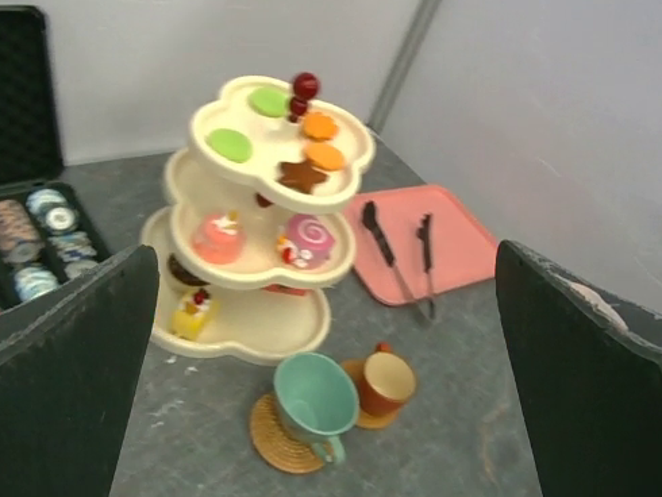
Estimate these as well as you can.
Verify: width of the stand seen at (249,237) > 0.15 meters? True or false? true
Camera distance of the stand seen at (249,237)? 0.638 meters
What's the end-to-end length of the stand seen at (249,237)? 0.319 meters
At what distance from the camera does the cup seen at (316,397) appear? 0.634 meters
